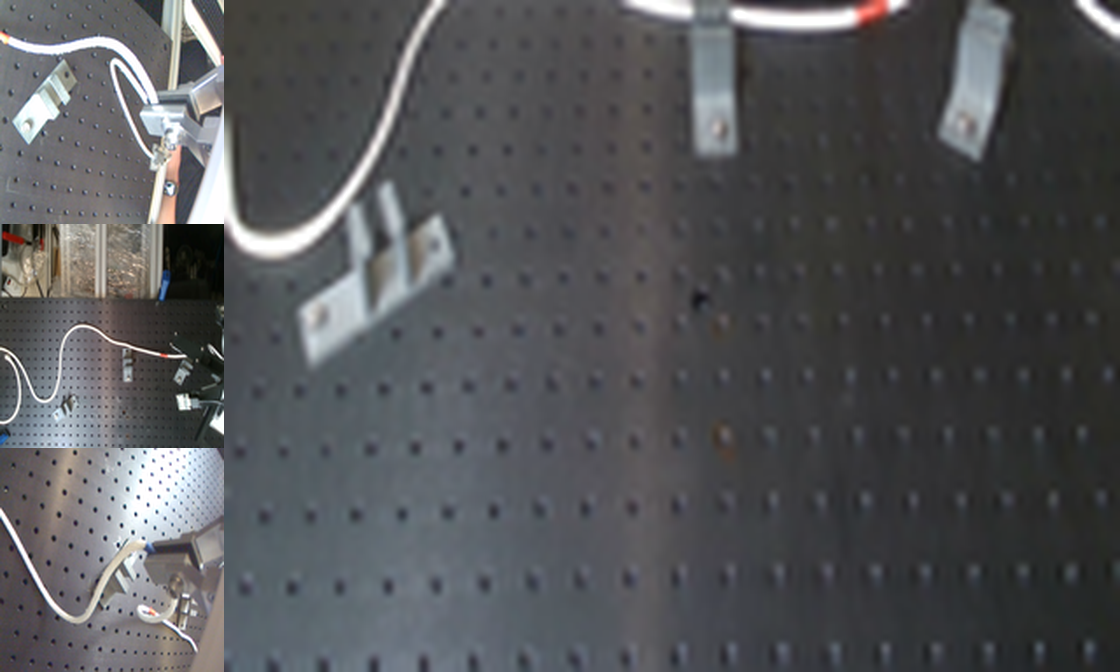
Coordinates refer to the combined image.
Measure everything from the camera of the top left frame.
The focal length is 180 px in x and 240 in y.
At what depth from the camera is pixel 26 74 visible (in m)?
0.206

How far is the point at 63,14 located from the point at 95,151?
0.153m

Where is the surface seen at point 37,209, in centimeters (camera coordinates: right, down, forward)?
(-9.4, 9.5, 21.3)

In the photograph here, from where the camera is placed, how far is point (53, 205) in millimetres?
227

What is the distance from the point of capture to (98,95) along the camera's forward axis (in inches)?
10.63

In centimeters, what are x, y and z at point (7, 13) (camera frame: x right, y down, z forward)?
(-12.3, -8.9, 18.8)

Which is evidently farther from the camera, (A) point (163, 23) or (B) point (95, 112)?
(A) point (163, 23)

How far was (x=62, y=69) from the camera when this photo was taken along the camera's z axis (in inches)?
9.07

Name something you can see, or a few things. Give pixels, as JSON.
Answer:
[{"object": "cable", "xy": [132, 74]}]

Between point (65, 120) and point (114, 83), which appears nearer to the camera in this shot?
point (65, 120)

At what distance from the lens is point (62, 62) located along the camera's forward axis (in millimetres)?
231

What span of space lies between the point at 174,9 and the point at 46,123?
0.382 meters

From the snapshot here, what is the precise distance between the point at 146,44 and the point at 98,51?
0.362ft

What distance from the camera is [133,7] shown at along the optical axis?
31.4cm

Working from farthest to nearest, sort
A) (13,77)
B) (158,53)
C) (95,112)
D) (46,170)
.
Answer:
1. (158,53)
2. (95,112)
3. (46,170)
4. (13,77)

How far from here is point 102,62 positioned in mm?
273

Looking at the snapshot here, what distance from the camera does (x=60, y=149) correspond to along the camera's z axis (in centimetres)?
23.4

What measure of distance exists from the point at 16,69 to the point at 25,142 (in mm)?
68
